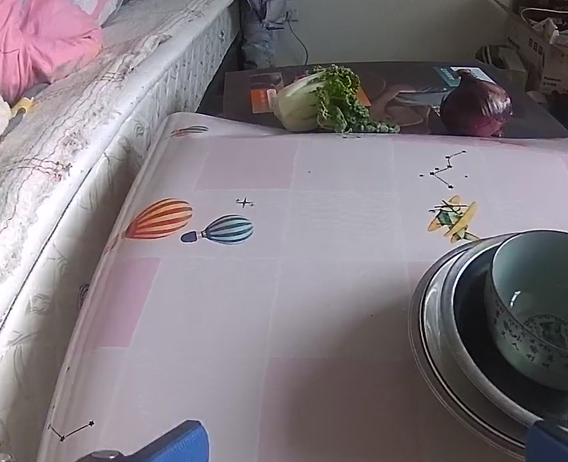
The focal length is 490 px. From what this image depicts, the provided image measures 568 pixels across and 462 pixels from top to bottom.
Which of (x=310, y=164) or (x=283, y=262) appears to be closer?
(x=283, y=262)

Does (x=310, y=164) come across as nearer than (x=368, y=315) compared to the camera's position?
No

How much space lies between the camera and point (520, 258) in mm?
298

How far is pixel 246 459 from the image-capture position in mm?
264

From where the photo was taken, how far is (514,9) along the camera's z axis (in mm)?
1628

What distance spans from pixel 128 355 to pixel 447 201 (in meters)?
0.313

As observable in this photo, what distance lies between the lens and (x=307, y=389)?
300mm

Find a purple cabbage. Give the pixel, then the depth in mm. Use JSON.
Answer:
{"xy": [478, 111], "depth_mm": 614}

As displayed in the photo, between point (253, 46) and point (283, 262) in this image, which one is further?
point (253, 46)

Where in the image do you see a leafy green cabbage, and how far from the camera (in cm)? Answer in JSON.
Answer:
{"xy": [319, 100], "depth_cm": 62.5}

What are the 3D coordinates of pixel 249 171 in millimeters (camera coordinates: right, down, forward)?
(-37, -62, 511)

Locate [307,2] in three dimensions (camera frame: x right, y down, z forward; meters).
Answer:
(0.058, -0.872, 1.738)

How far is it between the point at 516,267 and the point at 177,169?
1.204ft

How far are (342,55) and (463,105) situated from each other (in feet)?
4.398

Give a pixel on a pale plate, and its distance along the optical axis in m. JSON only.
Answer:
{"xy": [431, 336], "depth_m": 0.270}

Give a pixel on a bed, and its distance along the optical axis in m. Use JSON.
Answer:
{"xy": [53, 103], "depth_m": 0.623}

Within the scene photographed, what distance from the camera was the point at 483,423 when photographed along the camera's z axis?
226 mm

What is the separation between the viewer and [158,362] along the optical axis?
32.6 cm

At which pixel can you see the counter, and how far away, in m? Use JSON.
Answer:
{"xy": [264, 322], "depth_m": 0.347}

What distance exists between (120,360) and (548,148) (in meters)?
0.528

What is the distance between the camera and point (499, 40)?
1.728m

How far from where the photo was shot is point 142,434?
0.923ft
